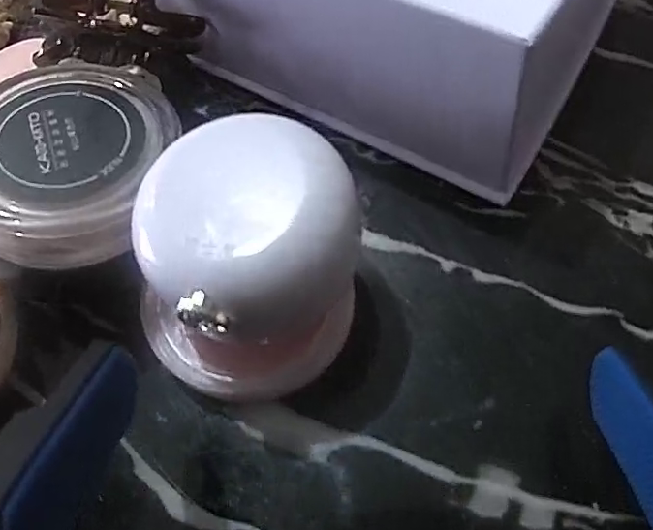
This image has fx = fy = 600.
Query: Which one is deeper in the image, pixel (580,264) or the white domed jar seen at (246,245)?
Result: Pixel (580,264)
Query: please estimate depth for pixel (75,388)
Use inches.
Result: 3.8 in
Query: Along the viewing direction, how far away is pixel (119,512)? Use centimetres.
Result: 13.8 cm
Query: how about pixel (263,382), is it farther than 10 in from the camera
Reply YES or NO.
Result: NO
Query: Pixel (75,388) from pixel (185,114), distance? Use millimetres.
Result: 124 mm
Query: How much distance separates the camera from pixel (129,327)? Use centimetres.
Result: 16.2 cm
